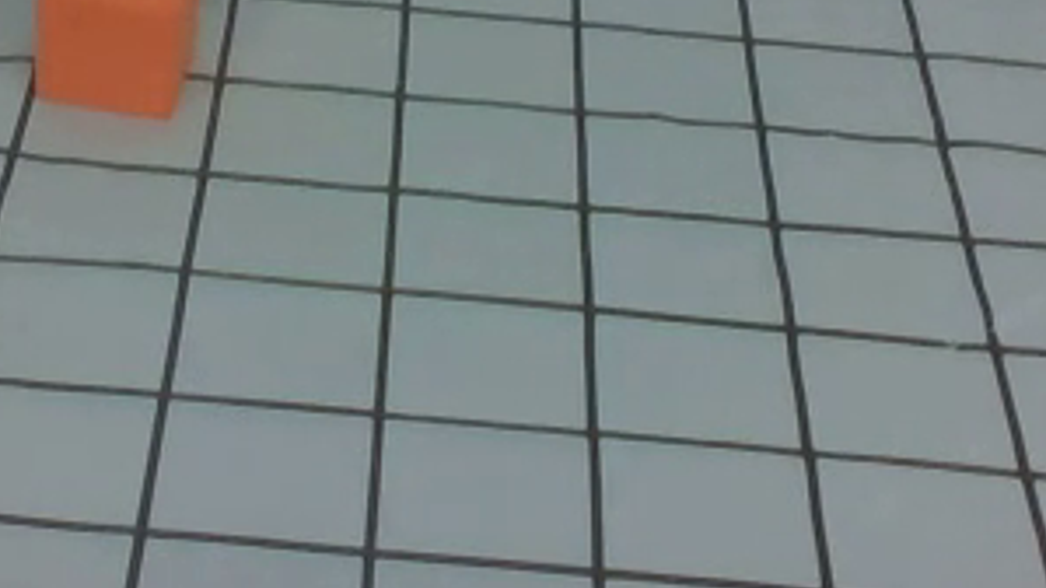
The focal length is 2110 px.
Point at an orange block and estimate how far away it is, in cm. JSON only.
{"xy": [113, 36], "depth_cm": 50.8}
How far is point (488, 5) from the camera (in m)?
0.567
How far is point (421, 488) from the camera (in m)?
0.437
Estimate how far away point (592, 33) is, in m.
0.562
